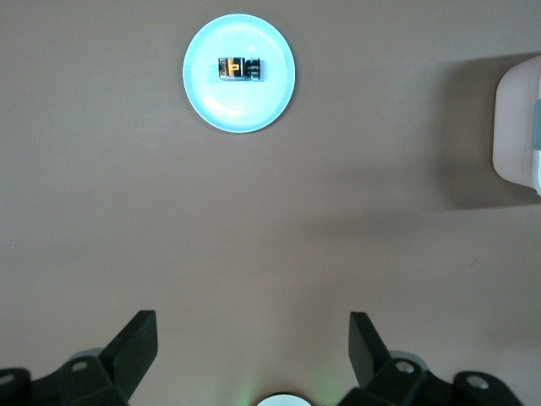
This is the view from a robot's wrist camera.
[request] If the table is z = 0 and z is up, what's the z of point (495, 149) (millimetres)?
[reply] 20 mm
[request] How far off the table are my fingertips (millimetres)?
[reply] 439 mm
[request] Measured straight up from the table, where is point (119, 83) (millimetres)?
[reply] 0 mm
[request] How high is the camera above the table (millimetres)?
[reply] 587 mm
